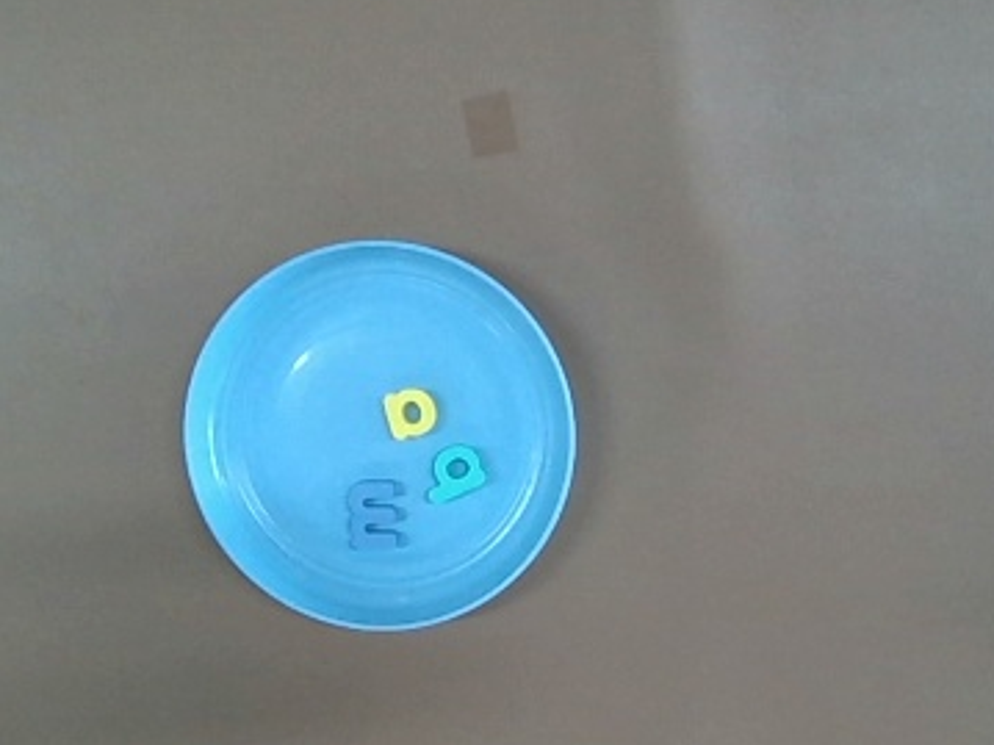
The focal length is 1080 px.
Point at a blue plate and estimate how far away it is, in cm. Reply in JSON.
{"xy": [380, 414], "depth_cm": 55.9}
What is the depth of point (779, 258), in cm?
54.8
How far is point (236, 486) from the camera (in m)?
0.56
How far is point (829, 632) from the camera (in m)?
0.57
